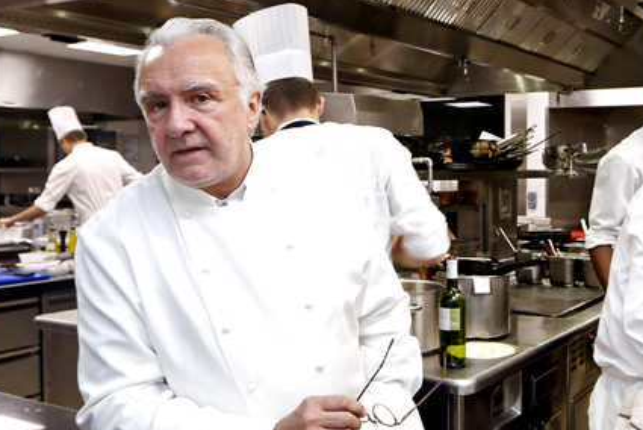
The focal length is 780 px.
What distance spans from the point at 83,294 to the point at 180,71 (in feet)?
1.49

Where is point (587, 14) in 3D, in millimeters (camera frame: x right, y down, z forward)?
(1453, -1093, 4287)

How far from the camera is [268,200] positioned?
159 cm

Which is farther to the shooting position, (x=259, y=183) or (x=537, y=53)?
(x=537, y=53)

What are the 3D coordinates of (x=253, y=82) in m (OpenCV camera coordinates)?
(-0.14, -0.27, 1.62)

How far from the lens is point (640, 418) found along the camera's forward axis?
2.03 meters

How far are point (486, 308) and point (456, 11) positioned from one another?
5.91 ft

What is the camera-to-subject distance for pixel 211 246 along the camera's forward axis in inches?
59.2

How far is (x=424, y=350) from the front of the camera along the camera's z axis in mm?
2580

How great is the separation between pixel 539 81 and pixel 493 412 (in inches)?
149

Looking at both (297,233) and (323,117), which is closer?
(297,233)

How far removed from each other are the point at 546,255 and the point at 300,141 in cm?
190

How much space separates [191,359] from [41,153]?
8.06 m

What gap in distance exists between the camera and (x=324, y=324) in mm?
1550

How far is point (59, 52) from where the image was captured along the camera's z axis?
8500 millimetres

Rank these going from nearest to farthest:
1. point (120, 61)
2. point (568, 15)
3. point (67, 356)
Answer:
point (67, 356) → point (568, 15) → point (120, 61)

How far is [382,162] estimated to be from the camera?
10.0ft

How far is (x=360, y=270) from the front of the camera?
1.67m

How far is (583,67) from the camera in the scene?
5.85m

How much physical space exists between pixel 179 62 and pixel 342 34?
3071 mm

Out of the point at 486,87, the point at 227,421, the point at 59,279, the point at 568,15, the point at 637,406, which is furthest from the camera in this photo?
the point at 486,87

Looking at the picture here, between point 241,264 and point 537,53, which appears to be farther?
point 537,53

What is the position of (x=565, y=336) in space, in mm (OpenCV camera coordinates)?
(906, 453, 2876)
